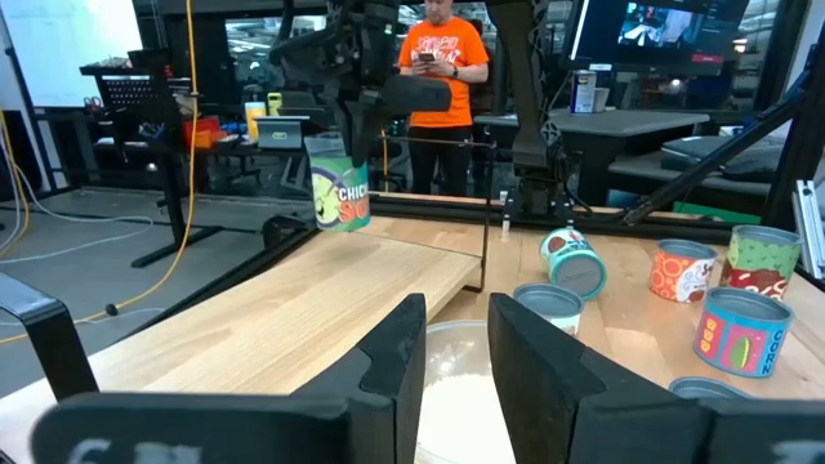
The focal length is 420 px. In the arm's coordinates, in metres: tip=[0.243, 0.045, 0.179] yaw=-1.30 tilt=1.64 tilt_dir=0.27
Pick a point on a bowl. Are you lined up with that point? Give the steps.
Bowl: pixel (459, 366)
Spot straight below the gripper: below the image
Offset right in the image ≈ 0.032 m
Offset up in the image ≈ 0.216 m
Image right, in the arm's axes = (cos(yaw), sin(yaw)) = (cos(-1.30), sin(-1.30)) = (0.267, -0.964)
Image up, in the arm's axes = (-sin(yaw), cos(yaw)) = (0.964, 0.267)
Move = offset right · image right + offset up · image up = 0.032 · (0.267, -0.964) + 0.216 · (0.964, 0.267) = (0.217, 0.027) m
Target = tip + move = (0.243, 0.045) + (0.217, 0.027) = (0.460, 0.072) m
Distance to move = √(0.217² + 0.027²) = 0.219 m
Lined up (within 0.02 m)? 0.219 ≥ 0.02, so no
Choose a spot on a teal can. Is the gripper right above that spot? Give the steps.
Teal can: pixel (576, 266)
Spot straight below the gripper: below the image
Offset right in the image ≈ 0.176 m
Offset up in the image ≈ 0.352 m
Image right, in the arm's axes = (cos(yaw), sin(yaw)) = (cos(-1.30), sin(-1.30)) = (0.267, -0.964)
Image up, in the arm's axes = (-sin(yaw), cos(yaw)) = (0.964, 0.267)
Move = offset right · image right + offset up · image up = 0.176 · (0.267, -0.964) + 0.352 · (0.964, 0.267) = (0.386, -0.076) m
Target = tip + move = (0.243, 0.045) + (0.386, -0.076) = (0.629, -0.031) m
Distance to move = √(0.386² + (-0.076)²) = 0.393 m
Lined up (within 0.02 m)? 0.393 ≥ 0.02, so no
